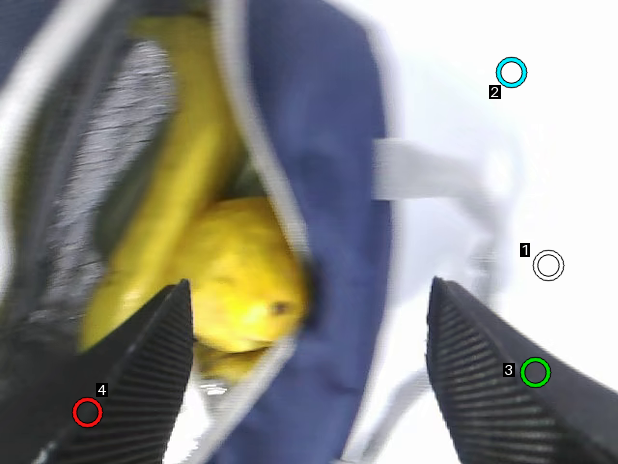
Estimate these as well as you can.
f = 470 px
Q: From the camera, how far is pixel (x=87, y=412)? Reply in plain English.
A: In camera coordinates, pixel (x=87, y=412) has a depth of 2.7 inches.
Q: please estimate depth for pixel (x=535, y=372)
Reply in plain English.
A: Pixel (x=535, y=372) has a depth from the camera of 3.1 inches.
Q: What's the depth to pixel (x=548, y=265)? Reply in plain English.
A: Pixel (x=548, y=265) has a depth from the camera of 10.4 inches.
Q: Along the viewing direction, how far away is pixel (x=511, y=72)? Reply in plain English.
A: In this image, the depth of pixel (x=511, y=72) is roughly 11.6 inches.
